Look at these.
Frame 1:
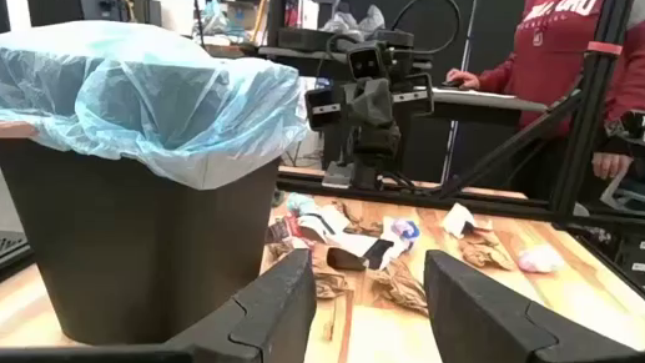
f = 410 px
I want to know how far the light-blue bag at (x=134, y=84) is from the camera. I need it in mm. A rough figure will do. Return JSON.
{"estimate_mm": 235}
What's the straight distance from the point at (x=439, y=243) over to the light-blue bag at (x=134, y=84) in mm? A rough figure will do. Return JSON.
{"estimate_mm": 480}
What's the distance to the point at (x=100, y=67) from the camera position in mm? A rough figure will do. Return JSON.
{"estimate_mm": 234}
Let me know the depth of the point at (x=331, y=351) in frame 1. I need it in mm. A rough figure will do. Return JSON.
{"estimate_mm": 354}
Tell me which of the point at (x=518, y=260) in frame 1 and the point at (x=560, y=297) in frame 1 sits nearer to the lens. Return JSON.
{"estimate": "point at (x=560, y=297) in frame 1"}
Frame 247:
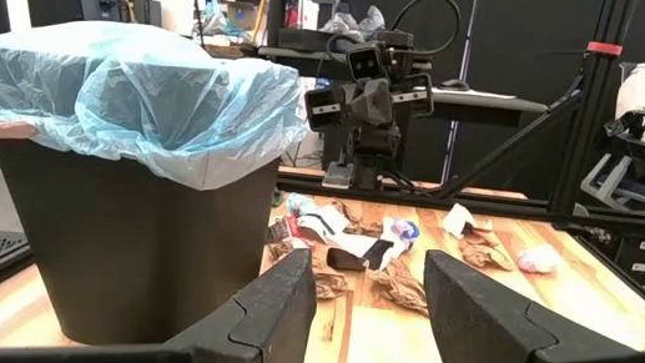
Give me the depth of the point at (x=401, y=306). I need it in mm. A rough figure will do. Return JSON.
{"estimate_mm": 430}
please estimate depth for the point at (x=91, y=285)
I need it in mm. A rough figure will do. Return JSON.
{"estimate_mm": 308}
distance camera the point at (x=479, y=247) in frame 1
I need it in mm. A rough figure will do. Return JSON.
{"estimate_mm": 585}
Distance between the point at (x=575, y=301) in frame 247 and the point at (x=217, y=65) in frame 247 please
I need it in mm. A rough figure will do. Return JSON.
{"estimate_mm": 476}
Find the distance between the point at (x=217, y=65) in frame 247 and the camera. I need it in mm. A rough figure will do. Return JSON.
{"estimate_mm": 258}
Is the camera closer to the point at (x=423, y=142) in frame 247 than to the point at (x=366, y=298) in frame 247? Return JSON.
{"estimate": false}
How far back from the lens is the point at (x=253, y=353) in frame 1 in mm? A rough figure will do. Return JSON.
{"estimate_mm": 56}
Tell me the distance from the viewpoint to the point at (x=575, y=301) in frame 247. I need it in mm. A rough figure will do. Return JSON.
{"estimate_mm": 466}
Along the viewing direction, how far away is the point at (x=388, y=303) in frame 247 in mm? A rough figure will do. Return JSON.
{"estimate_mm": 434}
